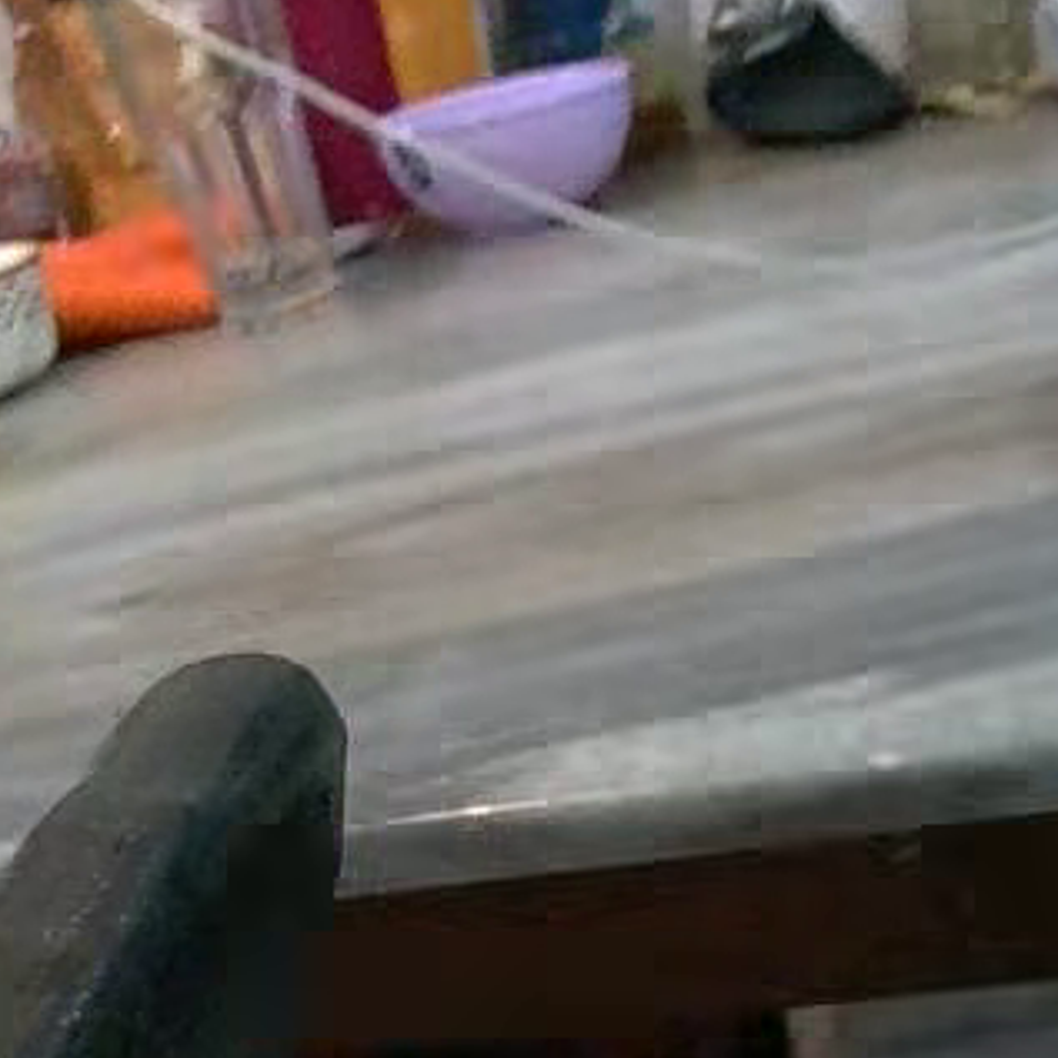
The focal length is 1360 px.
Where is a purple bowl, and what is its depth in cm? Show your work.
Pixel: (545, 128)
Endpoints: (398, 183), (628, 125)
Apparent span = √((628 − 398)² + (183 − 125)²) = 237 px
Real span ≈ 12.4 cm
Depth = focal length × real span ÷ apparent span = 1360 × 12.4 ÷ 237 = 71.2 cm
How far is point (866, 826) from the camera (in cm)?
25.5
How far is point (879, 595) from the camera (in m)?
0.298
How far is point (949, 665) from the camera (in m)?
0.269
